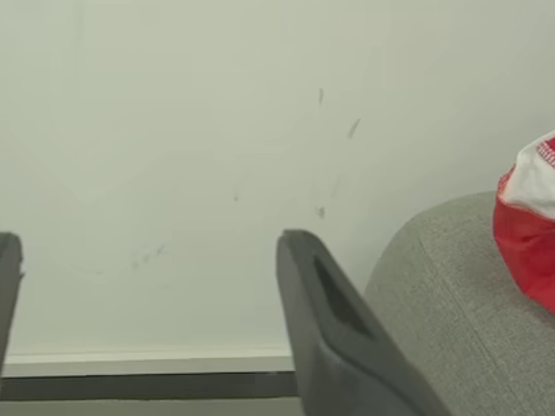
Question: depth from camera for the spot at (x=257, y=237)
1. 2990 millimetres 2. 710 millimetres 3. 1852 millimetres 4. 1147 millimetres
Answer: 2. 710 millimetres

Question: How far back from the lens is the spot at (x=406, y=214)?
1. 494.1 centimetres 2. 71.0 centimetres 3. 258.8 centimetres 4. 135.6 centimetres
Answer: 2. 71.0 centimetres

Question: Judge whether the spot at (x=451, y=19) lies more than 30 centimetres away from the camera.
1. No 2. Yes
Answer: 2. Yes

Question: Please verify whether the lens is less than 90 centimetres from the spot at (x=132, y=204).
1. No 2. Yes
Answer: 2. Yes

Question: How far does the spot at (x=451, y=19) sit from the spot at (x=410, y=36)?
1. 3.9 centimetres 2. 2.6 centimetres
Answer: 1. 3.9 centimetres

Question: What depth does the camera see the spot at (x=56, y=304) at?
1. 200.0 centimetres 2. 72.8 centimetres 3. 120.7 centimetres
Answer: 2. 72.8 centimetres

